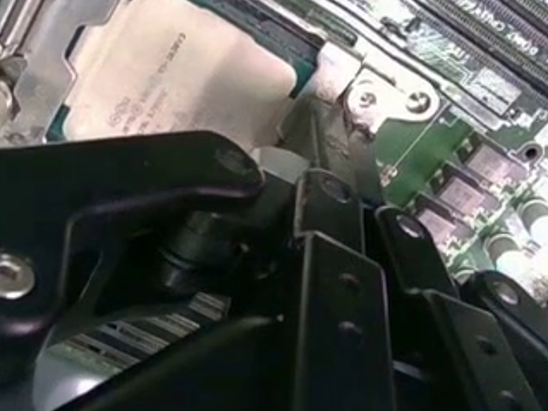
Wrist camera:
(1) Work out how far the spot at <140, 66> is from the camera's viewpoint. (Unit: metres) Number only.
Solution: 0.15
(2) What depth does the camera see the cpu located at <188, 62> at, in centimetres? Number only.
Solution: 15
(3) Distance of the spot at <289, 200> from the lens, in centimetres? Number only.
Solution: 12
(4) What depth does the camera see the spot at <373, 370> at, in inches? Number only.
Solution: 3
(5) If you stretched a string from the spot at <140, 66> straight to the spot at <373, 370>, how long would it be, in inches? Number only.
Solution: 4
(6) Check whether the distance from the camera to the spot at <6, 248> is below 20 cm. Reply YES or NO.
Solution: YES
